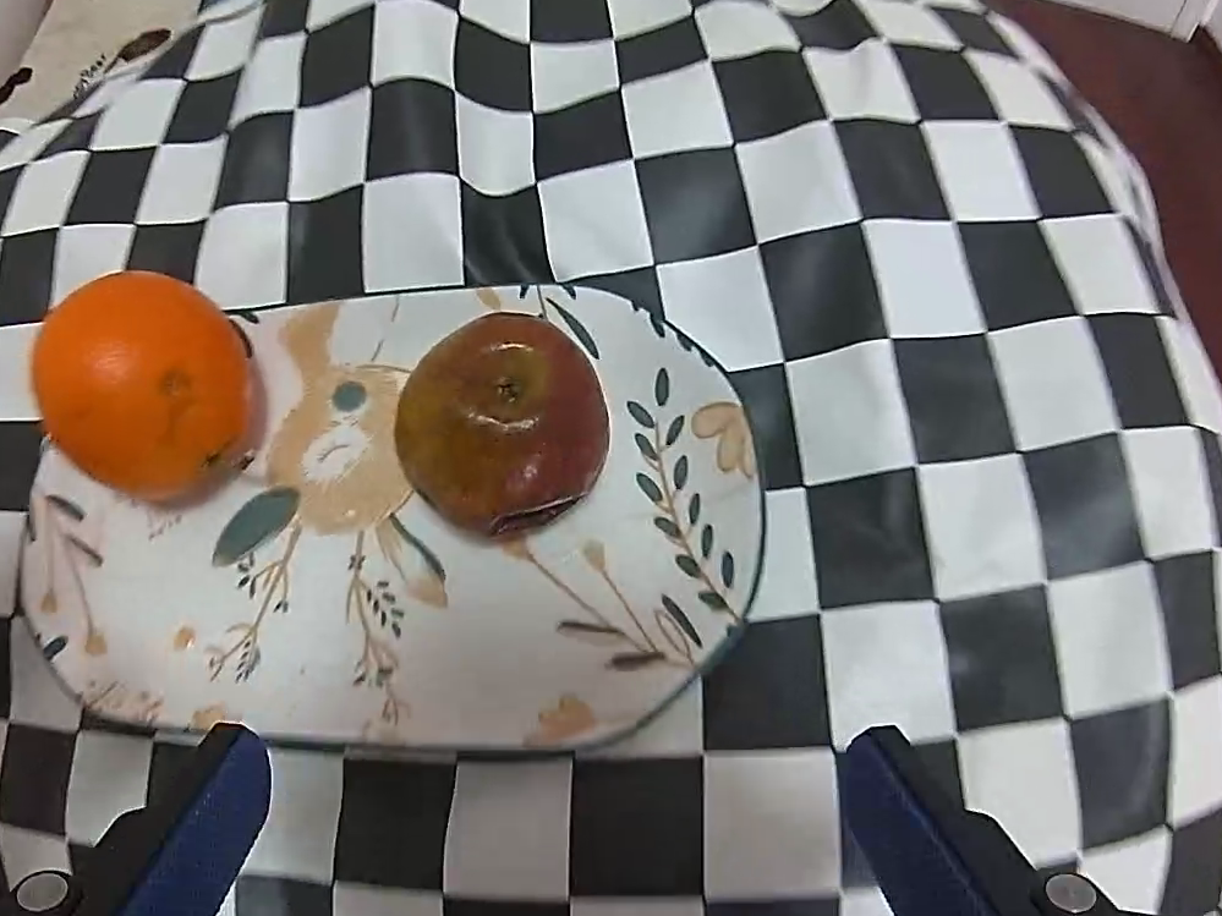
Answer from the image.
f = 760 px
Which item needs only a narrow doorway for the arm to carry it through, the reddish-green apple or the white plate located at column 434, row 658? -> the reddish-green apple
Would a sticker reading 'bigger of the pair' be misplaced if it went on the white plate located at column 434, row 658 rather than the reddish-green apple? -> no
